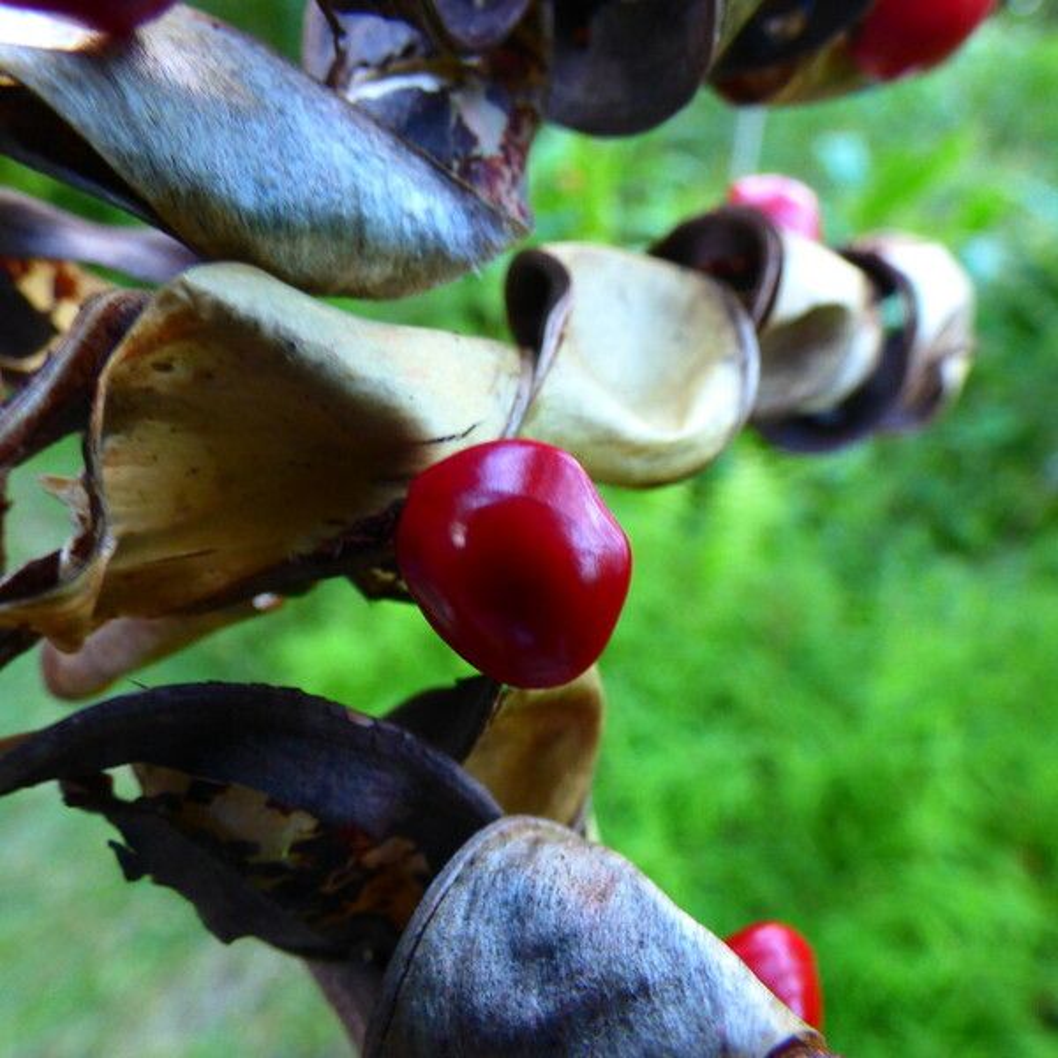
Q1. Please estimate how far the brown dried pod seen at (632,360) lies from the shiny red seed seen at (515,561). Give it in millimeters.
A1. 16 millimeters

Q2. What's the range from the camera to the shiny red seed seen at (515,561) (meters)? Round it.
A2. 0.06 meters

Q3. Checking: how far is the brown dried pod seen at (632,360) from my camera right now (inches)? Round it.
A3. 3 inches

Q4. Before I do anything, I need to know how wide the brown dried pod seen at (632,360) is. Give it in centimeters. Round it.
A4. 1 centimeter

